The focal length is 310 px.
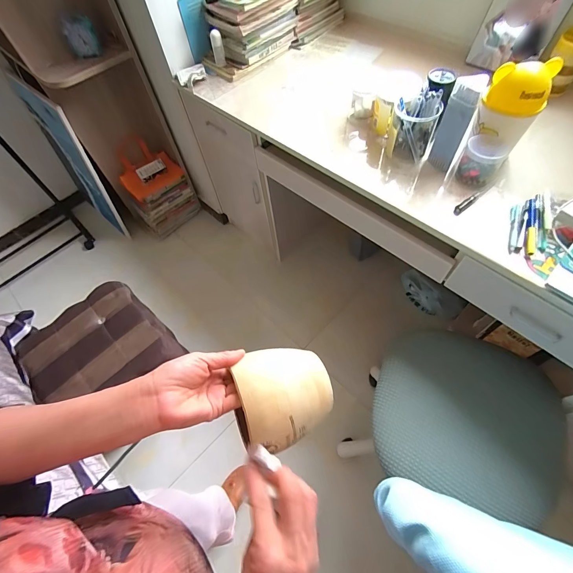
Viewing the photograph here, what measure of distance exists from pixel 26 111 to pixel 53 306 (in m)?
0.916

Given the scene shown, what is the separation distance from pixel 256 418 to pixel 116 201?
149.8 cm

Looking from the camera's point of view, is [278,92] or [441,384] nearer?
[441,384]

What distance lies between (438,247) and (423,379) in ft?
1.118

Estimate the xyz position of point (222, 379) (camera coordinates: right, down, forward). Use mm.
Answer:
(-75, 109, 365)

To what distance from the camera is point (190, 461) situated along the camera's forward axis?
1167mm

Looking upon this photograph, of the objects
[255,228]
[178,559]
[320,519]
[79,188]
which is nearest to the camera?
[178,559]

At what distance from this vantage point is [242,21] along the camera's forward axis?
1000 mm

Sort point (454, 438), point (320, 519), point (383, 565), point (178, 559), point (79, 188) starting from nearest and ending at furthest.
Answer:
point (178, 559)
point (454, 438)
point (383, 565)
point (320, 519)
point (79, 188)

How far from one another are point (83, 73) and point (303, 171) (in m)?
0.912

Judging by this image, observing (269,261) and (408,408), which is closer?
(408,408)

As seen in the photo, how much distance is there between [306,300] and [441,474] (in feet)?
3.360

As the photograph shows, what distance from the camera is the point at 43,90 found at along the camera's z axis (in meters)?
1.115

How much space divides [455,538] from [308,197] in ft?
2.862

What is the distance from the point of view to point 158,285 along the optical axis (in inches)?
67.03

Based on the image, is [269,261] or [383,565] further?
[269,261]

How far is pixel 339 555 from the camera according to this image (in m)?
1.091

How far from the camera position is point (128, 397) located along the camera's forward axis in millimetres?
292

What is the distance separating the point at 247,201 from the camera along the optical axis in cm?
147.0

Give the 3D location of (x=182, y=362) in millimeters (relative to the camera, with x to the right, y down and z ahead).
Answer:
(-106, 78, 319)

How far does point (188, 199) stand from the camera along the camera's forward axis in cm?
162.4

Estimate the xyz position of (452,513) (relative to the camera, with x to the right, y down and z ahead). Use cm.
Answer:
(24.6, 33.7, 46.2)

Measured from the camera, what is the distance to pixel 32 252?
1.658 meters
